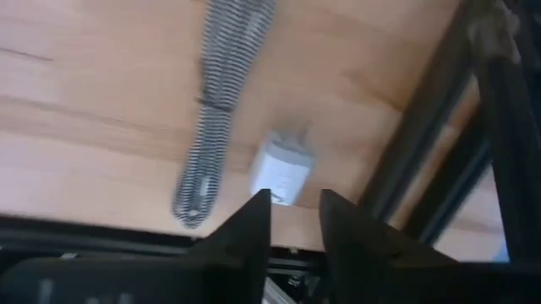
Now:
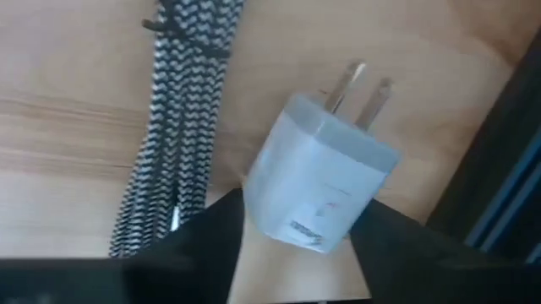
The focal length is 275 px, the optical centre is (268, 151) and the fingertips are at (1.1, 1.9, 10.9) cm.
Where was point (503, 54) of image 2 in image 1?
[392, 105]
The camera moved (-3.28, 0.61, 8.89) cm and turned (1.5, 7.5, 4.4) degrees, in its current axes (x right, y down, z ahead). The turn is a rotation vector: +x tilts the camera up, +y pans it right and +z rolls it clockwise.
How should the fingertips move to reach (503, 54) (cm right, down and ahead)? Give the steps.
Same point in image 1: (392, 105)
Lens distortion: small
Corrected for the turn = (392, 105) rotated by (-1.5, -7.5, -4.4) degrees = (347, 107)
Disparity in x = 347 - 503 = -156 px
Pixels from centre = 347 - 268 = 79 px
Depth = (focal length × move right - pixels from centre × move ahead) / disparity = (275 × (-3.28) - 79 × 8.89) / (-156) = (-902 - 702.31) / (-156) = -1604.31 / (-156) = 10.3 cm
Right of the camera = (x - centre x) × depth / focal length = (503 - 268) × 10.3 / 275 = 8.8 cm
Down from the camera = (y - centre y) × depth / focal length = (54 - 151) × 10.3 / 275 = -3.6 cm
From the fingertips = (right, down, depth) - fingertips = (8.8, -3.6, 10.3) - (1.1, 1.9, 10.9) = (7.7, -5.5, -0.6) cm
Would closing now pinch that exact spot? no
